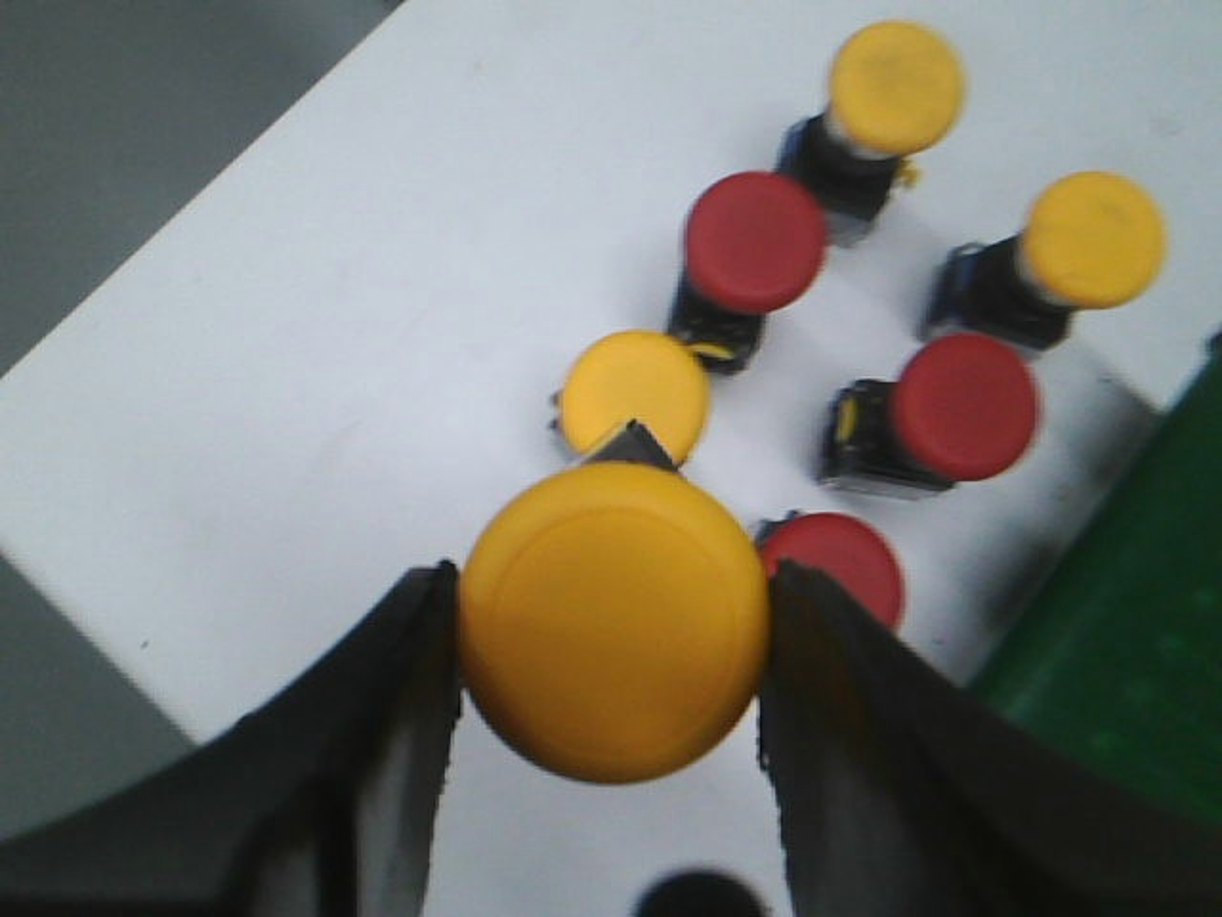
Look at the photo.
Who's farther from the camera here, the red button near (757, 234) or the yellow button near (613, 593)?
the red button

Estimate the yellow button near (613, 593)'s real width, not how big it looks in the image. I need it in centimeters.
approx. 3.9 centimeters

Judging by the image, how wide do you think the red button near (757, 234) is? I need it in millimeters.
approx. 36 millimeters

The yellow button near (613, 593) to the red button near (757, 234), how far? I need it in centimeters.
approx. 15.3 centimeters

